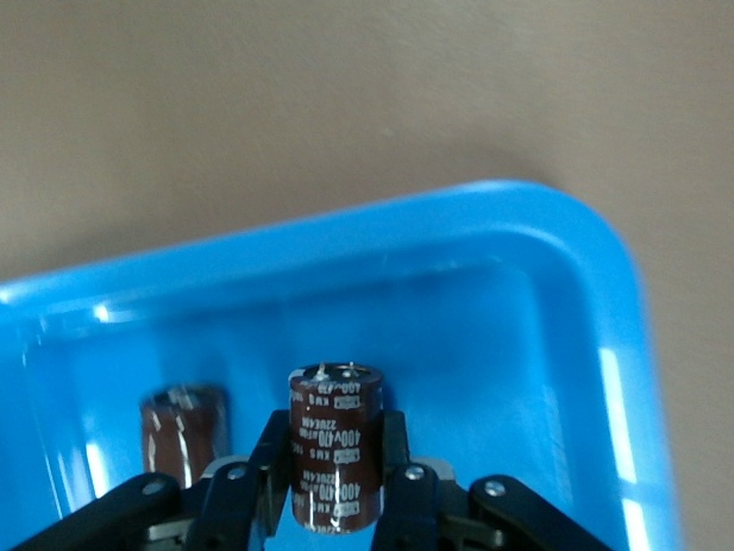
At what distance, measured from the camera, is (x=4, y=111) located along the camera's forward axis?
7.63 inches

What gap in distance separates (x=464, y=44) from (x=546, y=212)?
6.9 centimetres

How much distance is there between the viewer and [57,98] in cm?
18.8

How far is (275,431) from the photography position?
0.145m

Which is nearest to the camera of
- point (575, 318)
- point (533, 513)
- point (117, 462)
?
point (533, 513)

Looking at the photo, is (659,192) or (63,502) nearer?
(659,192)

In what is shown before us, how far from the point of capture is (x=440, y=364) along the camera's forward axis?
163 mm

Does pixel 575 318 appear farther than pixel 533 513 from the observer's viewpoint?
Yes

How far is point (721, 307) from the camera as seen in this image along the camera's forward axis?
0.145 m

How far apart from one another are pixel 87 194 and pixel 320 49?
0.369ft

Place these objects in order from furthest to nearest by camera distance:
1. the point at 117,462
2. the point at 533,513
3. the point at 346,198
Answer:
the point at 117,462 → the point at 346,198 → the point at 533,513

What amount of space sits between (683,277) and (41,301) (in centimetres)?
21.5

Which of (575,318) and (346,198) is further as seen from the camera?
(346,198)

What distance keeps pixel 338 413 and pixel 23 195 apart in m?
0.170

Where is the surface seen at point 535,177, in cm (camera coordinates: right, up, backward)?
(5.6, 3.2, -15.2)

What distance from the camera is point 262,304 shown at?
0.569 feet

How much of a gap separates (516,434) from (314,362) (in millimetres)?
76

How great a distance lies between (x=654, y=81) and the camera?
14.2 centimetres

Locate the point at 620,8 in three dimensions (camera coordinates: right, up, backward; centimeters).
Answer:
(7.8, 8.2, -14.2)

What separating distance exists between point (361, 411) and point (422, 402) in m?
0.038

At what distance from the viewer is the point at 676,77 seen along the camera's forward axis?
0.141 metres

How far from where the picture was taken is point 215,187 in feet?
0.579

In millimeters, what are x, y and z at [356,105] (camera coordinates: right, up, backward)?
(-4, 60, -162)
